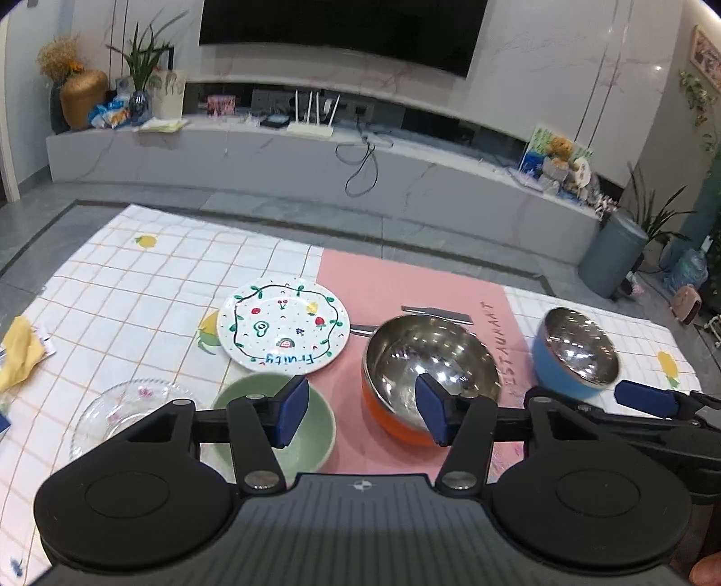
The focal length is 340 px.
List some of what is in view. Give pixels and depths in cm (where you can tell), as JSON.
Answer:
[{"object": "pale green bowl", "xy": [316, 433], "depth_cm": 25.4}, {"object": "clear glass plate", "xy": [126, 406]}, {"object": "white fruit-patterned plate", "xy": [284, 325], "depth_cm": 36.2}, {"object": "yellow rag", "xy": [18, 356]}, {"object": "blue steel-lined bowl", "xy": [577, 352], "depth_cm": 36.9}, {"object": "pink runner", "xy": [406, 289], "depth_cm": 45.7}]

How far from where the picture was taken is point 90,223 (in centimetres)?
107.1

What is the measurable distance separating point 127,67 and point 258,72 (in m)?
0.79

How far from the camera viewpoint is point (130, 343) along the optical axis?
303 millimetres

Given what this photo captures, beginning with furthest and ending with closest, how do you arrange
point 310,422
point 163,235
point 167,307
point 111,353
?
point 163,235 → point 167,307 → point 111,353 → point 310,422

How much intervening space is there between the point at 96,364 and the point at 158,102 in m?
1.60

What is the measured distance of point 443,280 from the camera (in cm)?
49.2

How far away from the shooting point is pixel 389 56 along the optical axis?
43.90 inches

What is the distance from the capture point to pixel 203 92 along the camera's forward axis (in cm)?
130.6

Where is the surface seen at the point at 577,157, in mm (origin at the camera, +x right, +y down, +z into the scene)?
(1109, -741, 1346)

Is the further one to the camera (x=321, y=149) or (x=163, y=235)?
(x=321, y=149)

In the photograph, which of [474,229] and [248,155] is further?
[474,229]

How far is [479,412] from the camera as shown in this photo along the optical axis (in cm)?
8.8

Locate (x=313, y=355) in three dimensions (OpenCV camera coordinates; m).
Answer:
(-0.049, 0.055, 0.340)

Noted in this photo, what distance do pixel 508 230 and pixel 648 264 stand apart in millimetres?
1420

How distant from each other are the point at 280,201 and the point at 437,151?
750mm

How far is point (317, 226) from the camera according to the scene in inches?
51.14

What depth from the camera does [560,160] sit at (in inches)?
52.10
